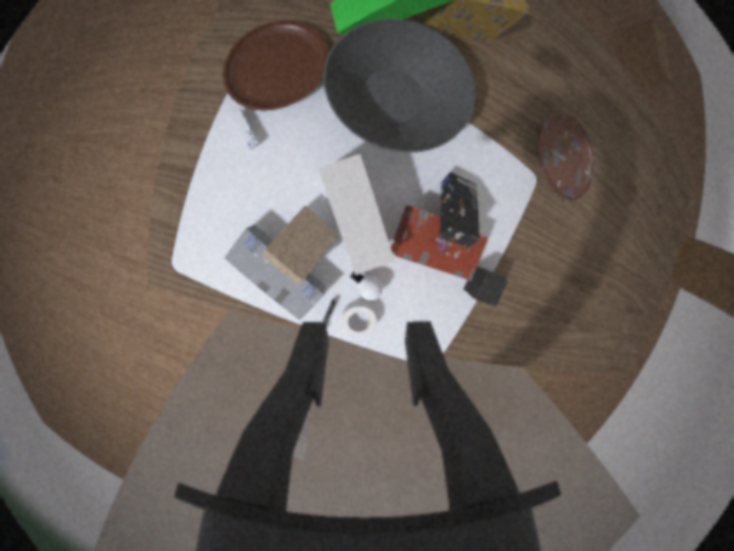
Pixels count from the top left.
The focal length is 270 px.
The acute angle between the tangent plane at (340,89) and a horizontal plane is 52°.
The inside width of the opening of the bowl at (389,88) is 16.7cm.
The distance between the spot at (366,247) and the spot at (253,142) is 19.1cm.
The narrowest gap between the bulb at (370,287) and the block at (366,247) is 1.5cm.
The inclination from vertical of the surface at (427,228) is 90°.
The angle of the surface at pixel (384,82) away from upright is 90°.
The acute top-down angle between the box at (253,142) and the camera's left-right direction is 62°.
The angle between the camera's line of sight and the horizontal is 70°.
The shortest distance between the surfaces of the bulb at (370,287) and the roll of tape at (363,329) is 1.2cm.
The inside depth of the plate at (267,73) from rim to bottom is 0.9cm.
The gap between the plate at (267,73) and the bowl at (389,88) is 3.1cm.
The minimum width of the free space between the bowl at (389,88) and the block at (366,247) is 1.7cm.
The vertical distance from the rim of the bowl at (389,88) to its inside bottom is 5.8cm.
